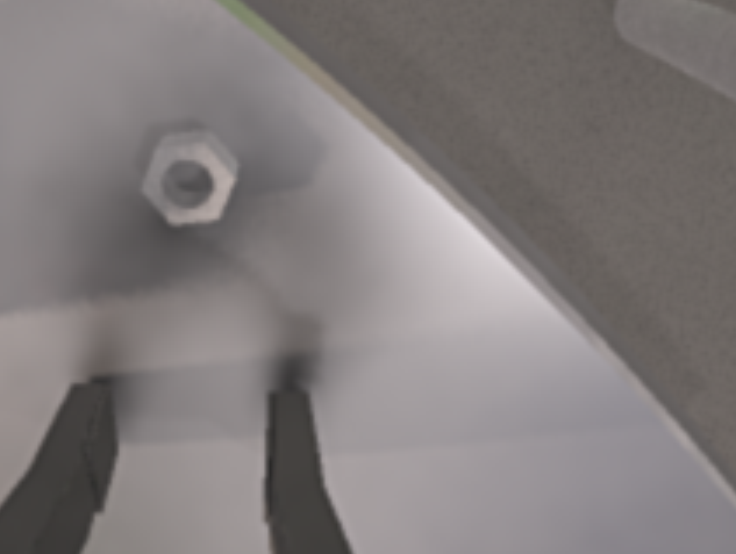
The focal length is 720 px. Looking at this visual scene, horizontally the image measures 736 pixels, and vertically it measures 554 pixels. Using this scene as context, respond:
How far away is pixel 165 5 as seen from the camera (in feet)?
0.32

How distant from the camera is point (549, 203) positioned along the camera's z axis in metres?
1.07

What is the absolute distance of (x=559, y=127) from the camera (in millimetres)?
1008

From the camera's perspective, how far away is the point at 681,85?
3.229 ft

